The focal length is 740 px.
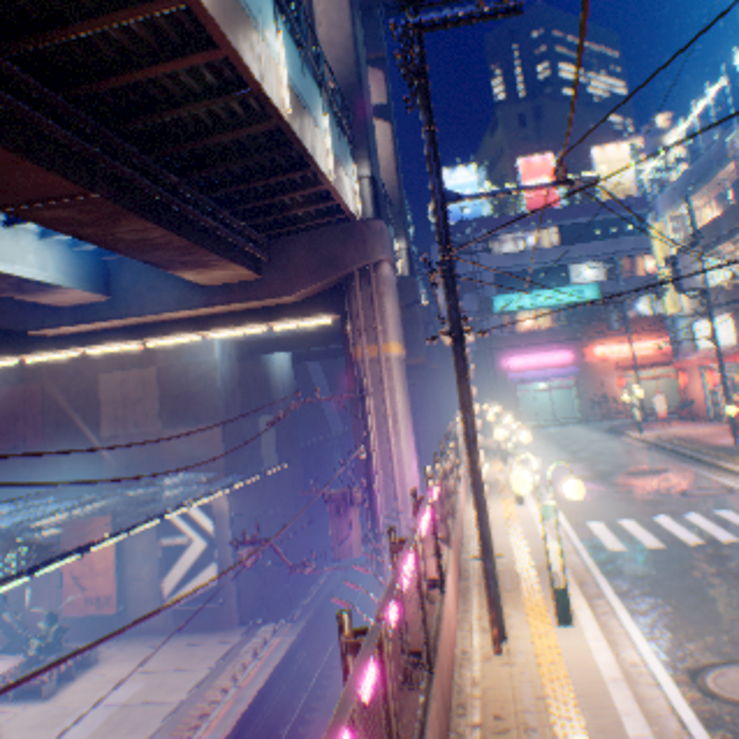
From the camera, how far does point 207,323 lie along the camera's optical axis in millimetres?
26544

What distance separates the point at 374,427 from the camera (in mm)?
24541

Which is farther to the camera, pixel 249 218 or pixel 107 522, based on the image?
pixel 107 522

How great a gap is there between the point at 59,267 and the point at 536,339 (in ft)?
131

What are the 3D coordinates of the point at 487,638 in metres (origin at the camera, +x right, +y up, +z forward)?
(1.63, -3.62, 11.00)

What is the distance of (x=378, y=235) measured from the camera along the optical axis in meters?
24.4

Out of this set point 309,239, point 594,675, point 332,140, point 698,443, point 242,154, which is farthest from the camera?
point 698,443

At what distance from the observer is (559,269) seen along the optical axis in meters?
56.0

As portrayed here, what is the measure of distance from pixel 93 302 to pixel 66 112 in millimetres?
14324

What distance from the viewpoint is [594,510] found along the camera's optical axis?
67.5 feet

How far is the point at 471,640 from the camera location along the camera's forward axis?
11.0 m

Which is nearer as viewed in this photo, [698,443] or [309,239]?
[309,239]

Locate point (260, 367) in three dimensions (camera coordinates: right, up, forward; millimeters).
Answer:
(-6316, 413, 42972)

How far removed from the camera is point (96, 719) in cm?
2640

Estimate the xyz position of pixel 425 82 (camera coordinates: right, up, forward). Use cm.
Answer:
(82, 430, 1053)

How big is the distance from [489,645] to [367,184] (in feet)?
57.1

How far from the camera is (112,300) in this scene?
1005 inches

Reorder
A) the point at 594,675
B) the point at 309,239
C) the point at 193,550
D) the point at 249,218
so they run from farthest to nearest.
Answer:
the point at 193,550
the point at 309,239
the point at 249,218
the point at 594,675

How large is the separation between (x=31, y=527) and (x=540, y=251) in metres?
42.5

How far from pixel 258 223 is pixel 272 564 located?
58.8 feet

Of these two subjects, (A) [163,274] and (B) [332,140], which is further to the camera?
(A) [163,274]

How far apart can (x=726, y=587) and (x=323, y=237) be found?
16.0 m

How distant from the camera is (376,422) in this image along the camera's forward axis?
2489 centimetres
